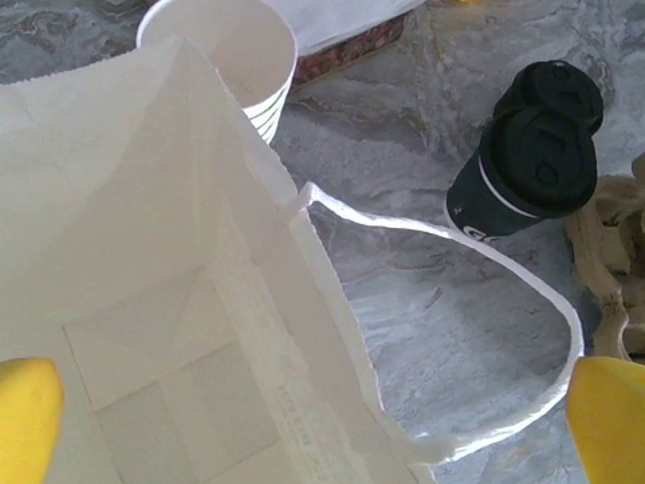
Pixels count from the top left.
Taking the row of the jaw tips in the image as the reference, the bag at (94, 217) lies above it.
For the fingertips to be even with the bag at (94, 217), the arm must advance 0.154 meters.
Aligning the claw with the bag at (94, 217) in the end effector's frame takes 0.105 meters to the left and 0.050 meters down.
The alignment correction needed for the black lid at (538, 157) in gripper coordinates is 0.159 meters to the right and 0.066 meters down.
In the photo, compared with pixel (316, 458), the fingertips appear higher.
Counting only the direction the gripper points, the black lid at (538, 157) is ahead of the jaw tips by 0.277 meters.
